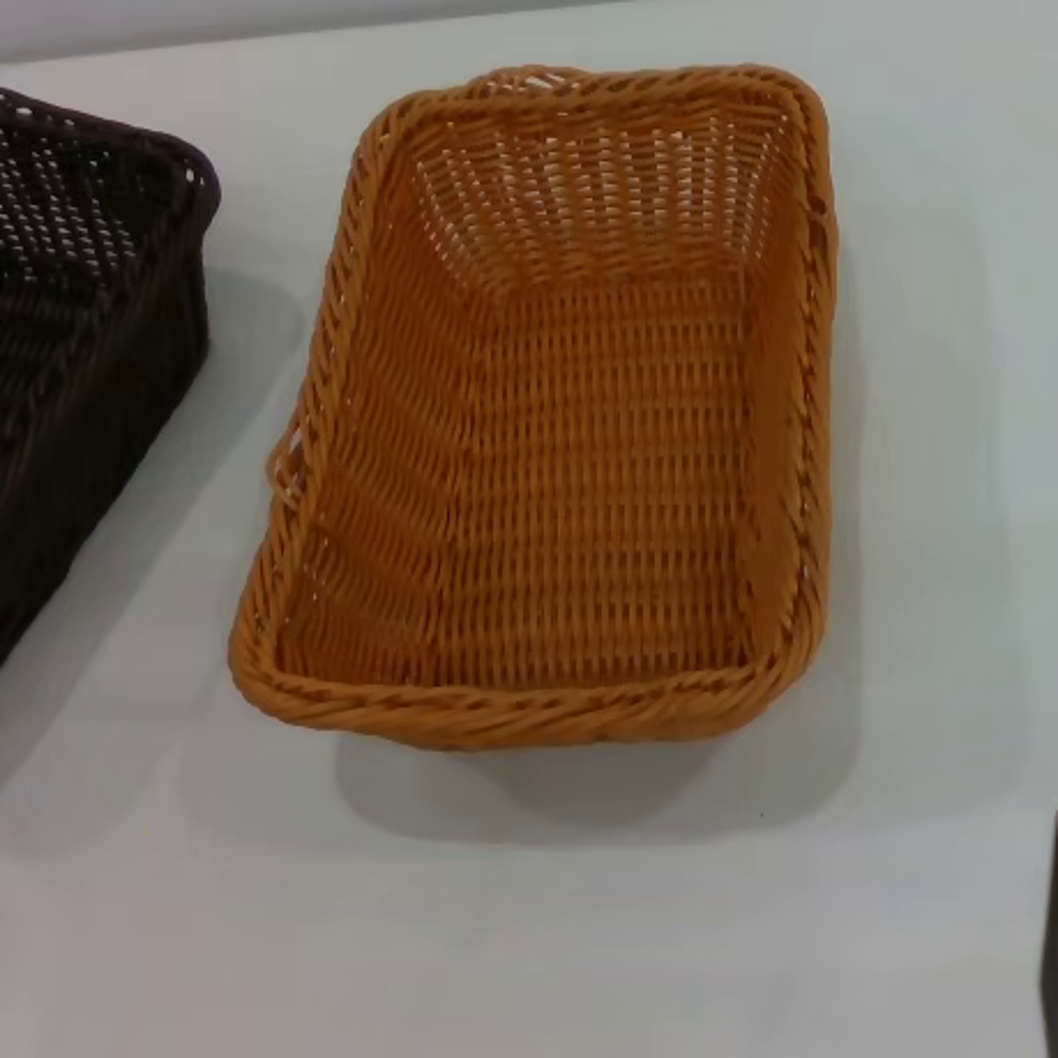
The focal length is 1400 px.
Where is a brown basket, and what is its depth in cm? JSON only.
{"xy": [549, 464], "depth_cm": 57.4}
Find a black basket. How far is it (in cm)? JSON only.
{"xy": [109, 203], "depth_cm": 60.0}
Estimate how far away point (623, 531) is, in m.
0.552
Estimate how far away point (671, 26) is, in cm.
71.5
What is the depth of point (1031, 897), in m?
0.466
